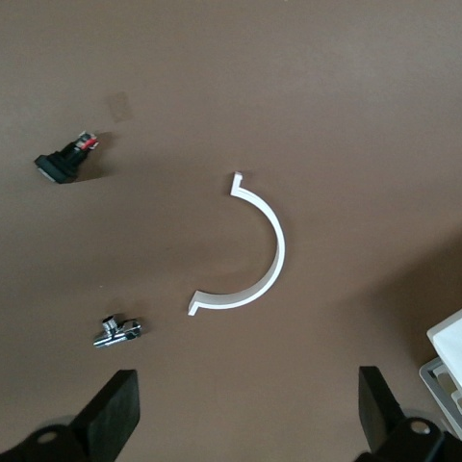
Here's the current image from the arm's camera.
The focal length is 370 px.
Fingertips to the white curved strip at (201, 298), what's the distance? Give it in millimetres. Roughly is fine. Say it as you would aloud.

three hundred thirty-seven millimetres

